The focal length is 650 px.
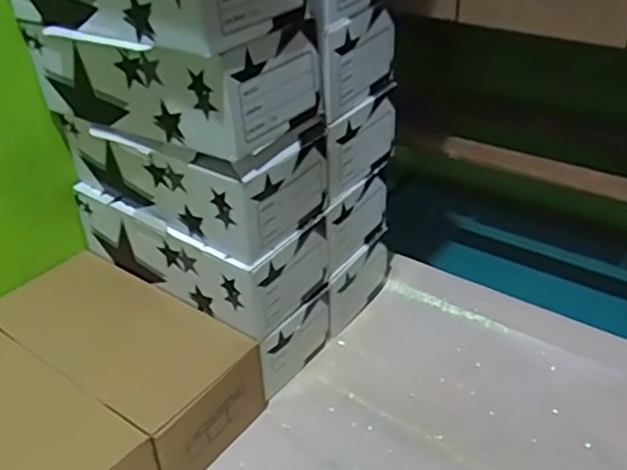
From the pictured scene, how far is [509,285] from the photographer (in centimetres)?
117.9

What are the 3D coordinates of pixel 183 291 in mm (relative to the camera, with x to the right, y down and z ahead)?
(-136, 59, 680)

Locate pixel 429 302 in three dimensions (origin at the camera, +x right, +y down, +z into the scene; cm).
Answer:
(14.4, 8.4, 80.8)

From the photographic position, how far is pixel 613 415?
668mm

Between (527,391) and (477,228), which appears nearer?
(527,391)

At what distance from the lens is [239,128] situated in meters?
0.517

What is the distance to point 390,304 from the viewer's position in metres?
0.804

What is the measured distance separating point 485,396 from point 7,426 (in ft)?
1.533

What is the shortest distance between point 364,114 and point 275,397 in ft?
1.046

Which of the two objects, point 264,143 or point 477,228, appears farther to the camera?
point 477,228

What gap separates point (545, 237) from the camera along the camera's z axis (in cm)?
117.4

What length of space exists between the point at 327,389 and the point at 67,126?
0.397 meters

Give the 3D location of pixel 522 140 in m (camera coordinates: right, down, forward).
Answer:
(0.350, -0.158, 1.086)

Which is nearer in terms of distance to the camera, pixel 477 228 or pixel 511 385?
pixel 511 385

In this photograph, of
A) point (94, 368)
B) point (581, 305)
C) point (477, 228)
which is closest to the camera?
point (94, 368)

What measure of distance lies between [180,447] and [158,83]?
0.315 meters

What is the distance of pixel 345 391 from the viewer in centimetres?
70.8

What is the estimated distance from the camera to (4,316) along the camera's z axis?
67.3 centimetres

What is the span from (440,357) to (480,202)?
571 millimetres

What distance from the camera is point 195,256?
2.078 ft

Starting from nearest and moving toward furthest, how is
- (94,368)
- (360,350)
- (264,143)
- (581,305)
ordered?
(264,143) → (94,368) → (360,350) → (581,305)

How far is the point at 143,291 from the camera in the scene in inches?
27.59

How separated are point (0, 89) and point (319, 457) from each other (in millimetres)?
472
